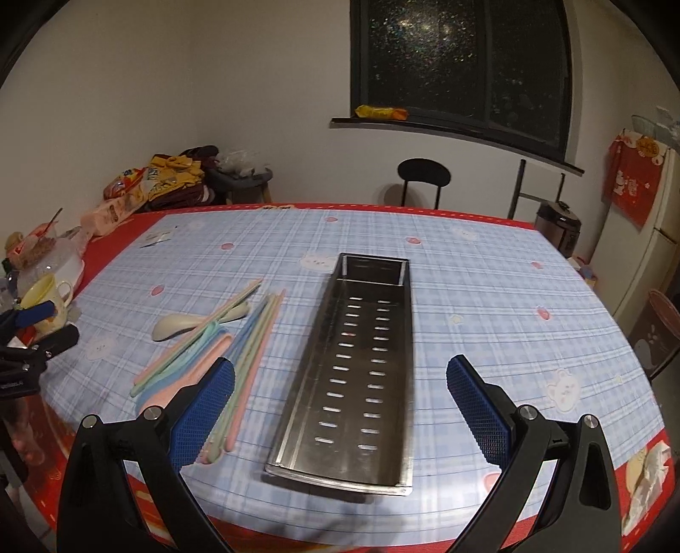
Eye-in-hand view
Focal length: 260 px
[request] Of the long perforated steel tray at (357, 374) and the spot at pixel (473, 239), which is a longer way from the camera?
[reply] The spot at pixel (473, 239)
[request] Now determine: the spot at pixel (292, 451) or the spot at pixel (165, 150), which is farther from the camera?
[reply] The spot at pixel (165, 150)
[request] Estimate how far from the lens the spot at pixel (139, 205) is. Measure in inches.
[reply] 27.8 in
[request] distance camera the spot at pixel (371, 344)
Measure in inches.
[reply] 11.2 in
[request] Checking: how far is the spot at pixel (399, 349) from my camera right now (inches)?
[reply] 10.9 in
